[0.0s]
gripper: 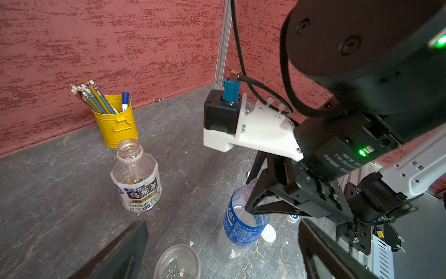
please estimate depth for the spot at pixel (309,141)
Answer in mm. 142
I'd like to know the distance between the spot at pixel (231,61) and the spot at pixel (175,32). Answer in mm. 343
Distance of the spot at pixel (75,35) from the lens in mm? 402
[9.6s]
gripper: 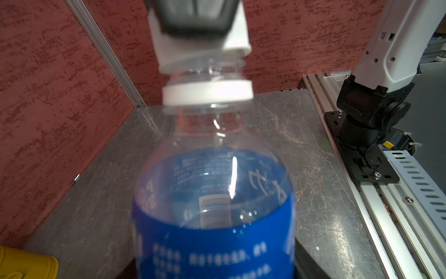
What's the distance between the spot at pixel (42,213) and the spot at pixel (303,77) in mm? 906
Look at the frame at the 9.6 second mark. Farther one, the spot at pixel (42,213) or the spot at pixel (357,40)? spot at pixel (357,40)
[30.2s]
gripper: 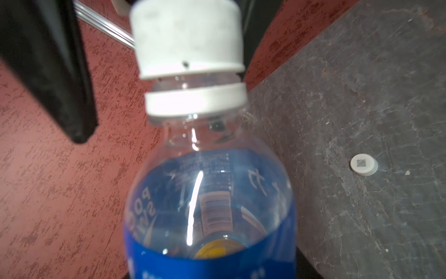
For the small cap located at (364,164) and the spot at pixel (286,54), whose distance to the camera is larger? spot at pixel (286,54)
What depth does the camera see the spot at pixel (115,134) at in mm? 522
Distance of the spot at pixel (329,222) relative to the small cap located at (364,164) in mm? 102
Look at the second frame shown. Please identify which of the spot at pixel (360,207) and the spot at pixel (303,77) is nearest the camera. spot at pixel (360,207)
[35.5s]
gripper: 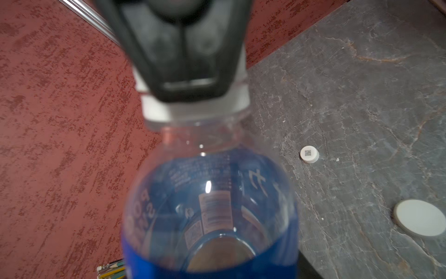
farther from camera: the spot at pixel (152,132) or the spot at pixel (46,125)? spot at pixel (152,132)
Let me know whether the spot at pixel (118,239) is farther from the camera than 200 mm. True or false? True
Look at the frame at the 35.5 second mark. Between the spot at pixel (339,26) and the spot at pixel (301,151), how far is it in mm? 321
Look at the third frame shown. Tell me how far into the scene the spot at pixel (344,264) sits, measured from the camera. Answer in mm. 223
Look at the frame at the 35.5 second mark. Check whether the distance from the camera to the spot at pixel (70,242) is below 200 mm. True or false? False
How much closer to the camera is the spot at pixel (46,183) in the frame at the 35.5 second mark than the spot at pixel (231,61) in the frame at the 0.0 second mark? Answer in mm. 469
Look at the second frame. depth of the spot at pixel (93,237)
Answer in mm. 346
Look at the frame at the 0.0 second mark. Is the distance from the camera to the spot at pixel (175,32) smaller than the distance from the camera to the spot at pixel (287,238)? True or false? False
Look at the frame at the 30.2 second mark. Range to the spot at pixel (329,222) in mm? 254
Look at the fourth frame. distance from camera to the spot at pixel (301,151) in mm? 311
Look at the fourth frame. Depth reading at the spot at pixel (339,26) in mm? 385
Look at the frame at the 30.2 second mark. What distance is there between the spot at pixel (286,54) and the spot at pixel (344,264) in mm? 586
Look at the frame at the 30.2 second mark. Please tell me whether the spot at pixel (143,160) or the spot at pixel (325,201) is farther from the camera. spot at pixel (143,160)
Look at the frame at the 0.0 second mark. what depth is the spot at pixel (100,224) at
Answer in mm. 323
